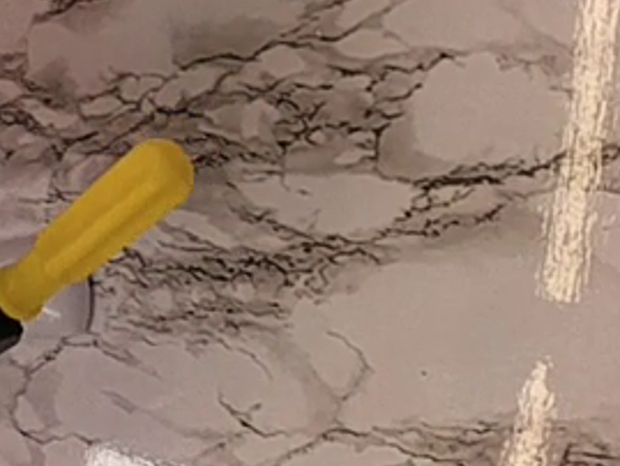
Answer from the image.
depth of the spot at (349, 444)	320 millimetres
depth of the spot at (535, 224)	292 millimetres
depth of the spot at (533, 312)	292 millimetres
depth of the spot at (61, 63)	378 millimetres
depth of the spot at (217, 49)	344 millimetres
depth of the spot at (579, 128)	285 millimetres
